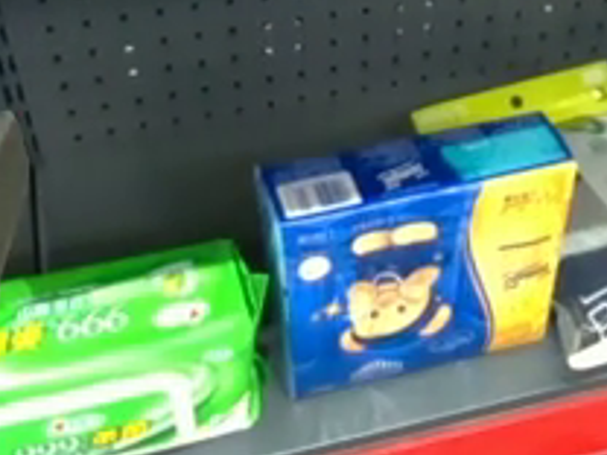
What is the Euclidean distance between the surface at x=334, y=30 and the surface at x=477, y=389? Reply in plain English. Close to 258 mm.
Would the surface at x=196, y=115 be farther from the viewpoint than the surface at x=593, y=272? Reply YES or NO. YES
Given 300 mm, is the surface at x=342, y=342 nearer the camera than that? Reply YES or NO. NO
